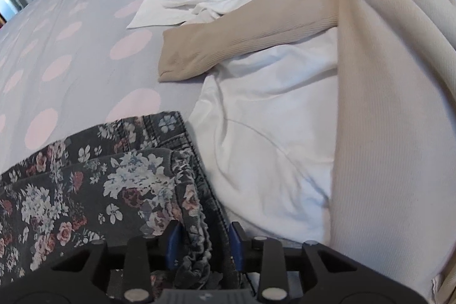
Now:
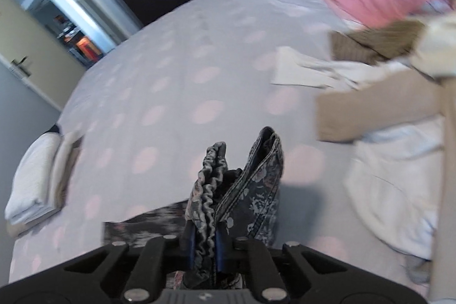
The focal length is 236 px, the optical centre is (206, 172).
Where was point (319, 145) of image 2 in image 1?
[158, 87]
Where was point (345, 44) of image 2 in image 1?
out of view
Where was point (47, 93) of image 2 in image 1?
out of view
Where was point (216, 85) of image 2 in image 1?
[73, 39]
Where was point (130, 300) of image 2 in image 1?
on the gripper
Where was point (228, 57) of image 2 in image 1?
[96, 10]
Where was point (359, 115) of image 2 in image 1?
[211, 43]
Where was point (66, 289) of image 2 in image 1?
on the gripper
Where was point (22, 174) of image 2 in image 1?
out of view
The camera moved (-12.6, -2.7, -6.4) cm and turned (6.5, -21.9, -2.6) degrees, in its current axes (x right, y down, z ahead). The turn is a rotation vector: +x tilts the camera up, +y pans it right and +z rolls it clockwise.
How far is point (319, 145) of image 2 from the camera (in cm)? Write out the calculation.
Same point in image 1: (158, 87)
Lens distortion: too large to triangulate
Depth by eye ~ 33.7 cm
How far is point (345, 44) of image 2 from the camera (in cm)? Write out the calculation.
Same point in image 1: out of view, so can't triangulate
Depth by eye ~ 38.2 cm
